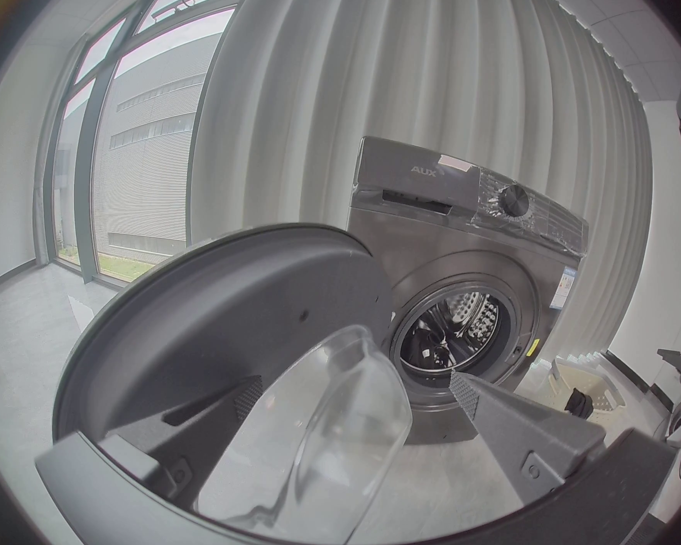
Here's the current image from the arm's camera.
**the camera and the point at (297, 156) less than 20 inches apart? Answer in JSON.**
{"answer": false}

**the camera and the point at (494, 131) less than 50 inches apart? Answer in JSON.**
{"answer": true}

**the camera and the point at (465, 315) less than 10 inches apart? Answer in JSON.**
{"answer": false}

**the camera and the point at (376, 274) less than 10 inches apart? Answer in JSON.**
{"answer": true}

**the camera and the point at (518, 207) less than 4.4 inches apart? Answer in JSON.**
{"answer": false}

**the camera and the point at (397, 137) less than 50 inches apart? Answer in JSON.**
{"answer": true}

